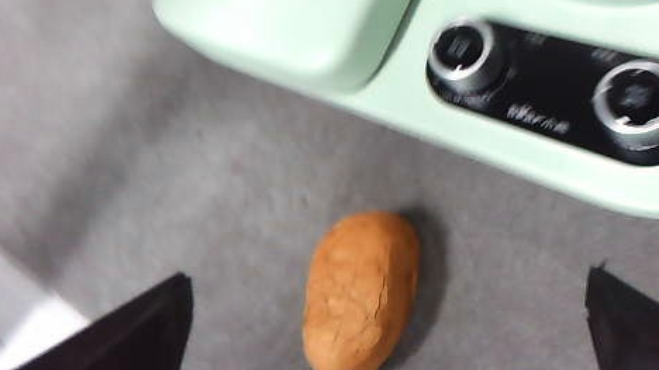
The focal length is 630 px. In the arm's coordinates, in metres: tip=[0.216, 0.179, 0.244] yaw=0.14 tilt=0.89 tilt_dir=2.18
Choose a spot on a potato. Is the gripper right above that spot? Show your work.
Potato: at (361, 297)
Spot straight below the gripper: (612, 364)
Error right in the picture ≈ -0.109 m
Error up in the picture ≈ 0.030 m
Picture right, in the arm's axes = (cos(yaw), sin(yaw)) = (cos(0.14), sin(0.14)) = (0.990, 0.140)
Picture up, in the arm's axes = (-sin(yaw), cos(yaw)) = (-0.140, 0.990)
Move = error right × picture right + error up × picture up = -0.109 × (0.990, 0.140) + 0.030 × (-0.140, 0.990) = (-0.112, 0.014) m
Target = tip + move = (0.216, 0.179) + (-0.112, 0.014) = (0.104, 0.193) m
Length of the move = √((-0.112)² + 0.014²) = 0.113 m
Lined up (within 0.02 m)? 0.113 ≥ 0.02, so no
